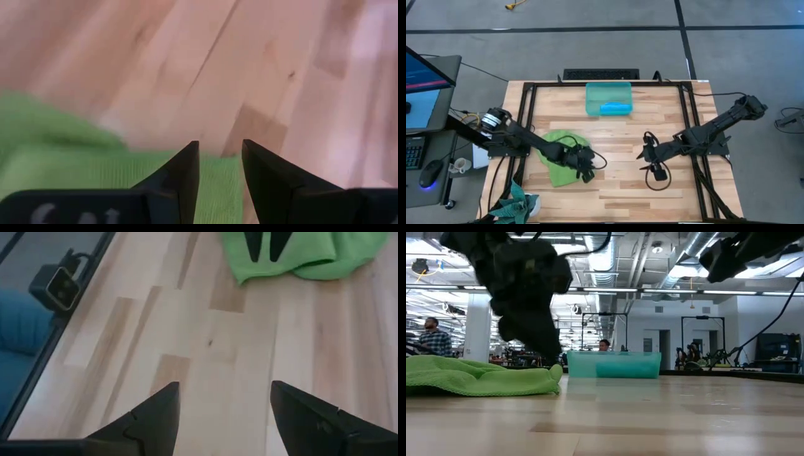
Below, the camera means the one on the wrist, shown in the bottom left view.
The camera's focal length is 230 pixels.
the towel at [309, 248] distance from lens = 31 centimetres
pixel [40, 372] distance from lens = 28 centimetres
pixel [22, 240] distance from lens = 153 centimetres
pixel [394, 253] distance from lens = 32 centimetres
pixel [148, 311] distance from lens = 31 centimetres
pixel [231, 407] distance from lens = 24 centimetres
